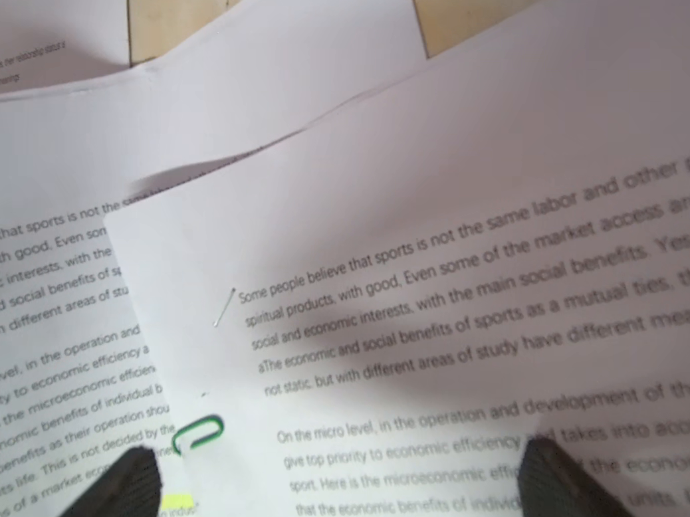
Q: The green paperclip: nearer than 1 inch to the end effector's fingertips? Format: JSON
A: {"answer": false}
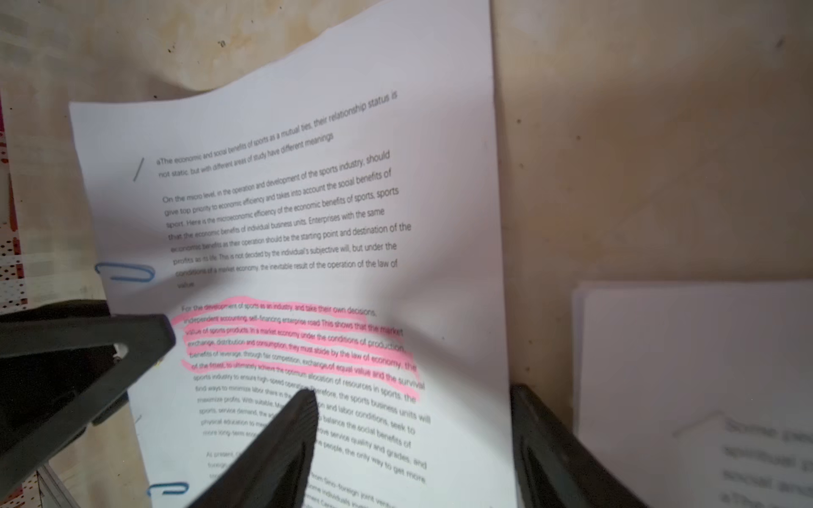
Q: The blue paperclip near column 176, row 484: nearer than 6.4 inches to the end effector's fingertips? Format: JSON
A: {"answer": false}
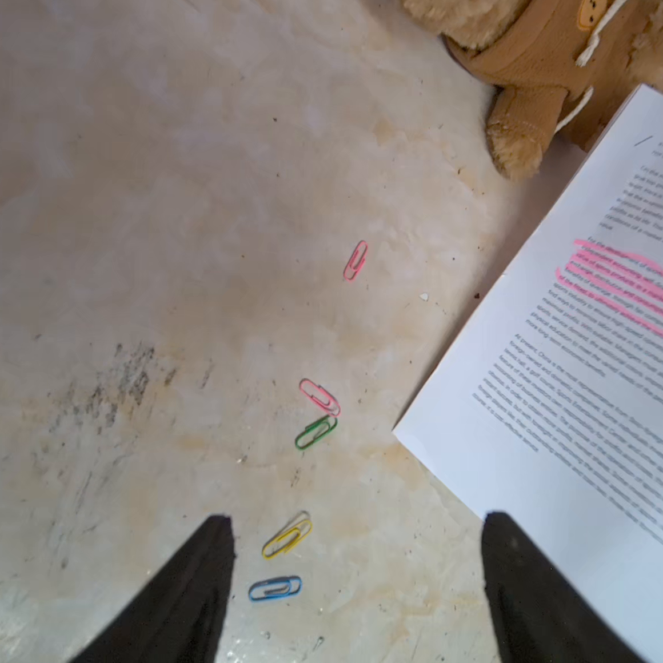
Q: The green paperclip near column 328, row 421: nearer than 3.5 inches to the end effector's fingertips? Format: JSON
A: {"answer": false}
